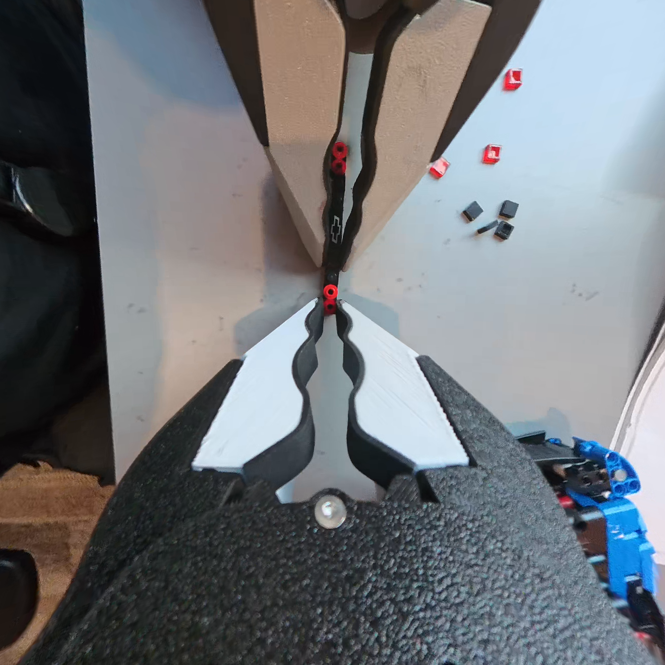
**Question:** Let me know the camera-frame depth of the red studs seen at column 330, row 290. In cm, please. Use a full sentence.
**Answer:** Measured from the camera, the red studs seen at column 330, row 290 is 15.4 cm away.

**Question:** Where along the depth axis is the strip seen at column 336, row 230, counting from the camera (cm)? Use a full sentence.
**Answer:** The depth of the strip seen at column 336, row 230 is 14.7 cm.

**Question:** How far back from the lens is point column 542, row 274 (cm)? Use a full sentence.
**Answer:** Point column 542, row 274 sits 16.6 cm from the camera.

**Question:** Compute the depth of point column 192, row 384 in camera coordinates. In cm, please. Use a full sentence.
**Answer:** Measured from the camera, point column 192, row 384 is 16.0 cm away.

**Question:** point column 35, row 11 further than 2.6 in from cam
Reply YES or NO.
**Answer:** YES

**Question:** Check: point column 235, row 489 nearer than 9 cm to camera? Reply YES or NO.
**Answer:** YES

